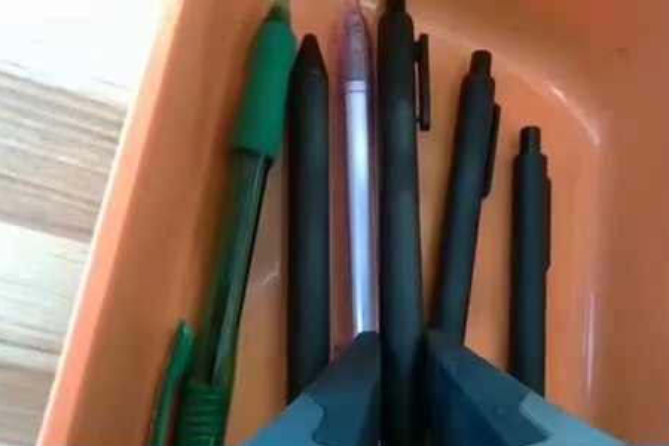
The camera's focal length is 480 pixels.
Operator: For a viewer looking at a mirror reflection of this photo, which item sits on the left-hand side, the black pen seen at (396, 179) or the green pen seen at (250, 195)?
Robot: the black pen
Operator: If the green pen seen at (250, 195) were nudged slightly rightward in the image, would it get farther sideways from the black pen seen at (396, 179)?
Robot: no
